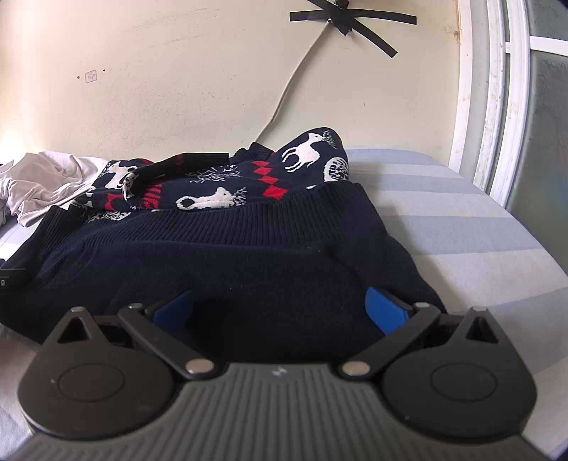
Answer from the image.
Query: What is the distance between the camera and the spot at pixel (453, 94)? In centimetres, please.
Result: The range from the camera to the spot at pixel (453, 94) is 37.6 centimetres.
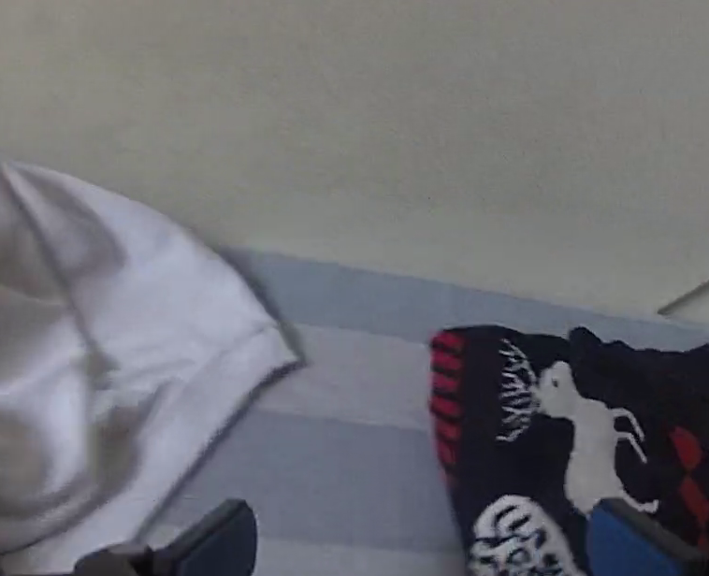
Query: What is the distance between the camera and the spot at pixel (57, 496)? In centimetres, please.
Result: The range from the camera to the spot at pixel (57, 496) is 19.9 centimetres.
